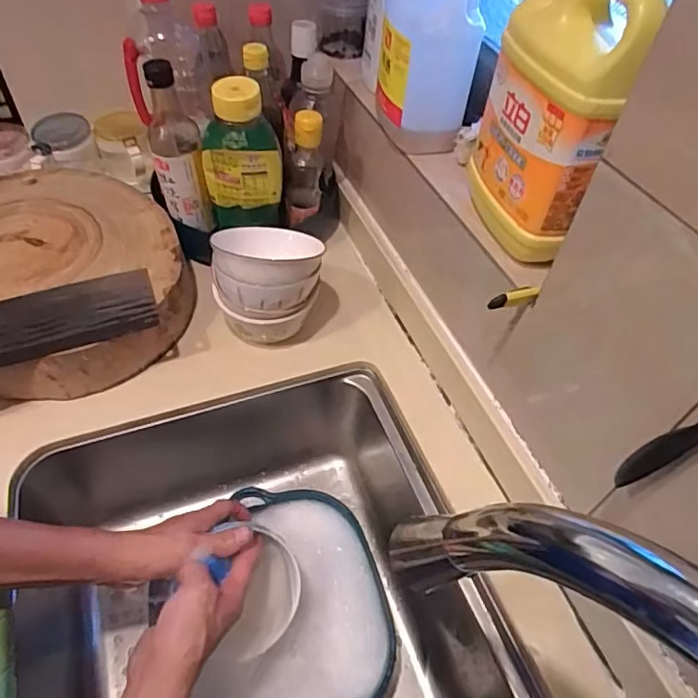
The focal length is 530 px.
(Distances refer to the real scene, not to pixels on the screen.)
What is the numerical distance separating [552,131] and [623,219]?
0.097 metres

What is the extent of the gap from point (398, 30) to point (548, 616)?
58.8 centimetres

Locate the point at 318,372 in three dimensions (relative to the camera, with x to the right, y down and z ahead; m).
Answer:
(-0.039, 0.027, 0.668)

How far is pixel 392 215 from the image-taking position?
30.63 inches

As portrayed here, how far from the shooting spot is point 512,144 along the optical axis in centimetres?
45.4

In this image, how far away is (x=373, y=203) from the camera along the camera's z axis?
0.779m

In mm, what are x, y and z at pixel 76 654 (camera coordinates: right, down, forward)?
(-317, 352, 626)

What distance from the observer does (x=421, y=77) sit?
1.898 ft

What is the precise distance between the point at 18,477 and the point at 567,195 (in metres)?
0.597

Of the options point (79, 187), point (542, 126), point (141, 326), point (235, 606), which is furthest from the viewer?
point (79, 187)

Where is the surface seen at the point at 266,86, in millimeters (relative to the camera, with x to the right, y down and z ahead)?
(-117, -371, 731)

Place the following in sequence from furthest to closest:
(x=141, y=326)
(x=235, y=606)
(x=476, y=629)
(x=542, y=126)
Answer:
(x=476, y=629) > (x=141, y=326) > (x=235, y=606) > (x=542, y=126)

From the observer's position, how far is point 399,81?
56.6 centimetres

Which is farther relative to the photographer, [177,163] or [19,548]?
[177,163]

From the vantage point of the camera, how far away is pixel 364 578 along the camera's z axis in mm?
630

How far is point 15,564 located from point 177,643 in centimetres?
14.9

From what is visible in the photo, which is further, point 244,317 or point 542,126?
point 244,317

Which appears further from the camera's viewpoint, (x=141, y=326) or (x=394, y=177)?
(x=394, y=177)

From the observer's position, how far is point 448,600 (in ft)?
2.206

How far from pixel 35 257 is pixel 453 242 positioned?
1.777 feet

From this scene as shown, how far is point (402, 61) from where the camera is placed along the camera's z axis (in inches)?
21.37

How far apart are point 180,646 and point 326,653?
23.1 cm

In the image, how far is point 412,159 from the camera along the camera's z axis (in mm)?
621
